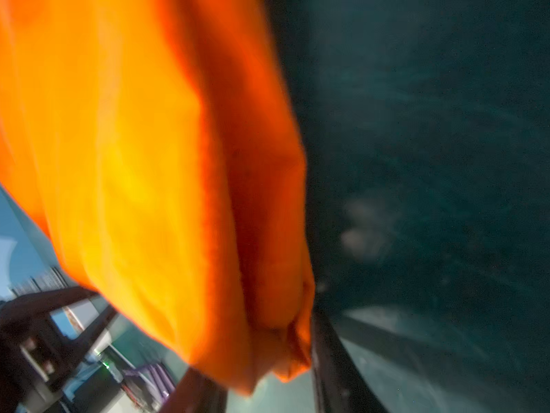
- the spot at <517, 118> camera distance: 4.6 cm
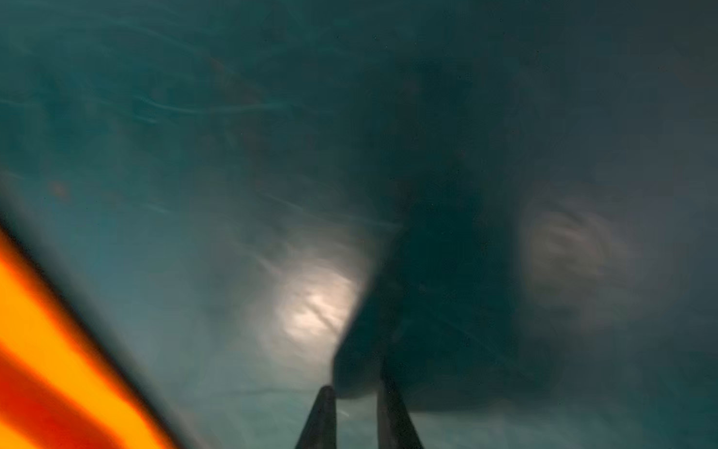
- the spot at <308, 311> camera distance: 9.1 cm
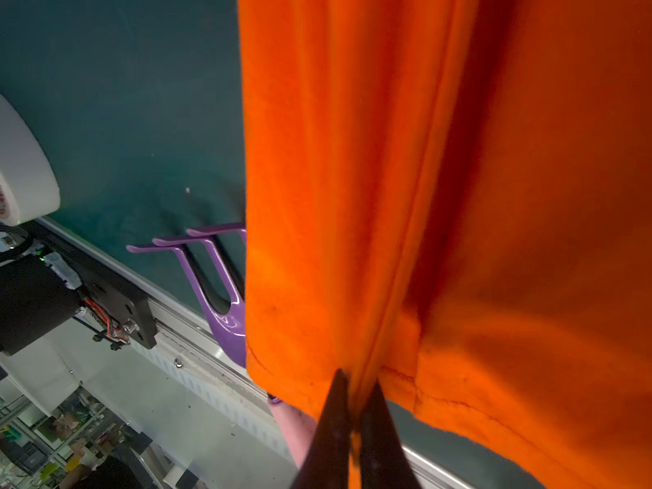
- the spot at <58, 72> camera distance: 14.6 cm
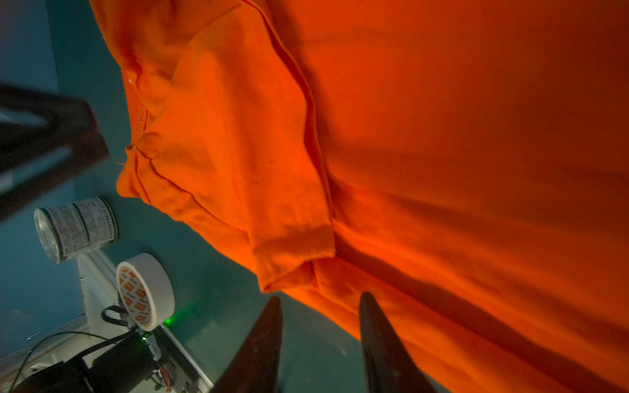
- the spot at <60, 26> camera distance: 29.0 cm
